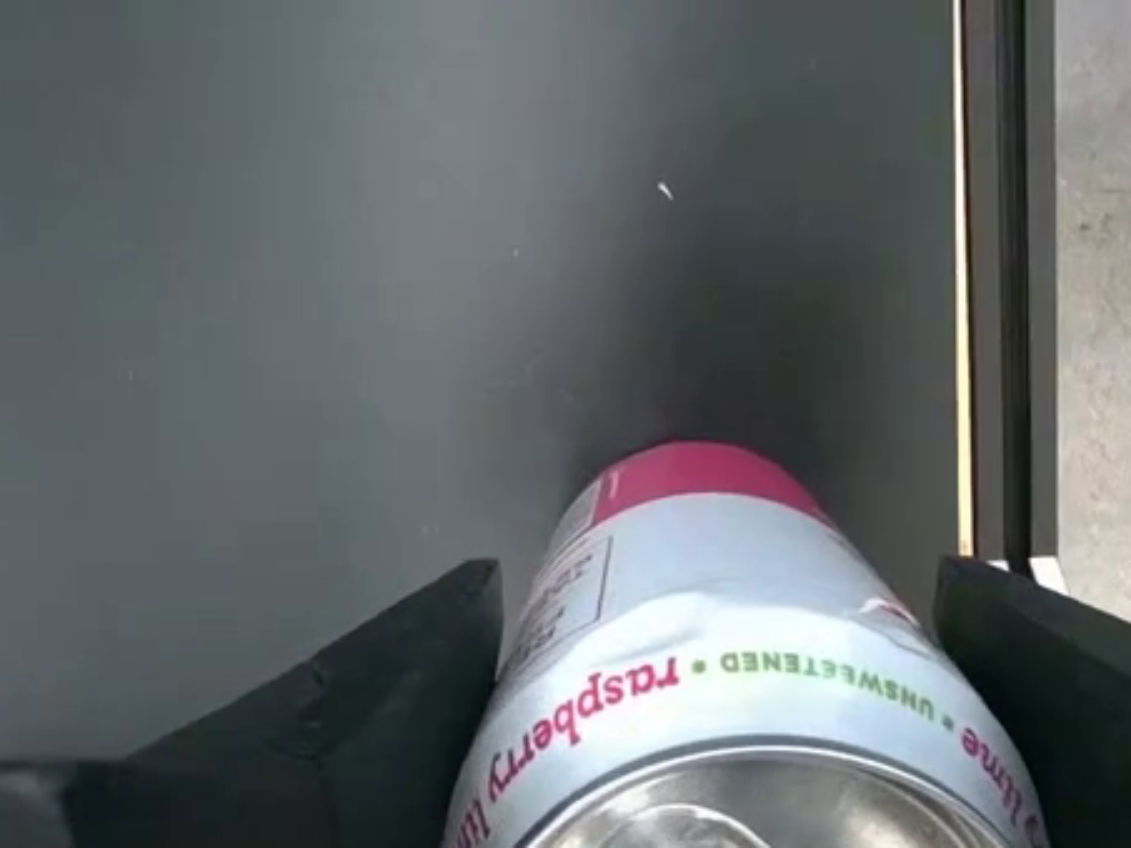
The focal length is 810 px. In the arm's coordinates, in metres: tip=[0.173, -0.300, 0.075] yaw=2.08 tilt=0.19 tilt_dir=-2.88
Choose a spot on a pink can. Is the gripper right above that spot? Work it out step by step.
Pink can: at (701, 676)
Where the gripper would land: (720, 598)
Error right in the picture ≈ -0.006 m
Error up in the picture ≈ 0.007 m (as if seen from straight overhead; perspective puts the point's pixel below the landing spot)
Picture right, in the arm's axes = (cos(yaw), sin(yaw)) = (cos(2.08), sin(2.08)) = (-0.487, 0.873)
Picture up, in the arm's axes = (-sin(yaw), cos(yaw)) = (-0.873, -0.487)
Move = error right × picture right + error up × picture up = -0.006 × (-0.487, 0.873) + 0.007 × (-0.873, -0.487) = (-0.003, -0.009) m
Goal = tip + move = (0.173, -0.300) + (-0.003, -0.009) = (0.170, -0.309) m
Length of the move = √((-0.003)² + (-0.009)²) = 0.009 m
Lined up (within 0.02 m)? 0.009 < 0.02, so yes
